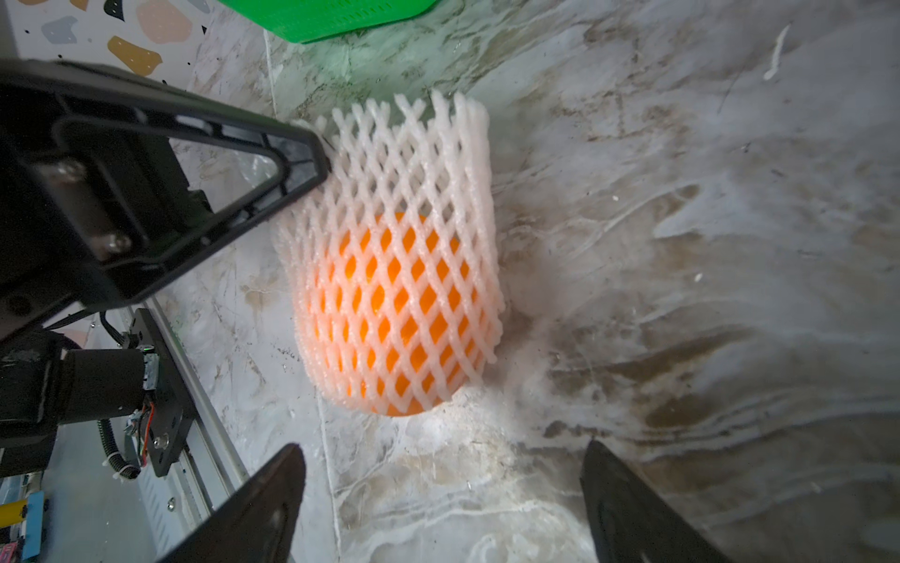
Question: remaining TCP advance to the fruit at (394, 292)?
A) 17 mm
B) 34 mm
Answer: B) 34 mm

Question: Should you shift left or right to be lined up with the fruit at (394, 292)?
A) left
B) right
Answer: A) left

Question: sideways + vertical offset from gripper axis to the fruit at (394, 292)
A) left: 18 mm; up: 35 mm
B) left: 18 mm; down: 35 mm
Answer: A) left: 18 mm; up: 35 mm

